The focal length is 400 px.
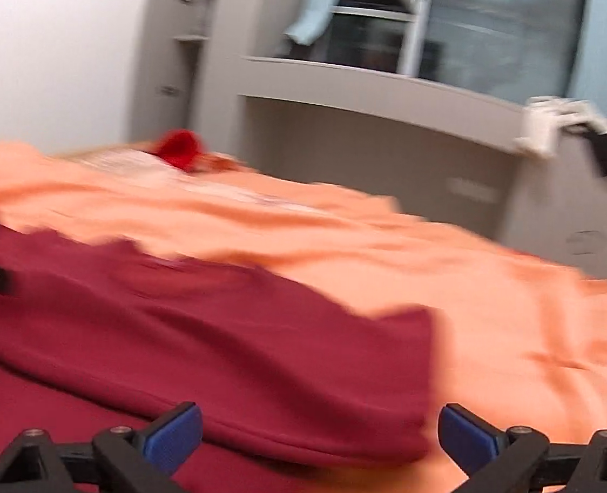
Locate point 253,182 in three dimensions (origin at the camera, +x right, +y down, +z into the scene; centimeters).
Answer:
(-16.8, -21.5, 132.6)

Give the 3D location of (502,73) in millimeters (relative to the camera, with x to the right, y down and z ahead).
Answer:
(1246, -1174, 2189)

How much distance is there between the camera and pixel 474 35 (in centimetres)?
218.9

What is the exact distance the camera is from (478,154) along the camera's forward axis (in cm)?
209.1

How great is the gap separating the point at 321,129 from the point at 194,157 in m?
1.207

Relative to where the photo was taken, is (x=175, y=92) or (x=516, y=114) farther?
(x=175, y=92)

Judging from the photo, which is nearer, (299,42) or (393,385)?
(393,385)

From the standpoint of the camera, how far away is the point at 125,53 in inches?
72.94

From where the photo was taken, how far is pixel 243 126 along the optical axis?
2.108m

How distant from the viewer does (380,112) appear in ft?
5.719

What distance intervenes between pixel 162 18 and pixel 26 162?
171.0 centimetres

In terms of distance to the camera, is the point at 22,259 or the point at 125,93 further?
the point at 125,93

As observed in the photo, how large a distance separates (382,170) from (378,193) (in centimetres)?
14.1

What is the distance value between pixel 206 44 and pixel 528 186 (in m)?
1.786

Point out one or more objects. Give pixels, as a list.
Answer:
- folded sleeve [234,346]

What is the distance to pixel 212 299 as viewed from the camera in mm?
354

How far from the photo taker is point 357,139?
2355 mm

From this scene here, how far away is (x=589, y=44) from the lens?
1582 millimetres
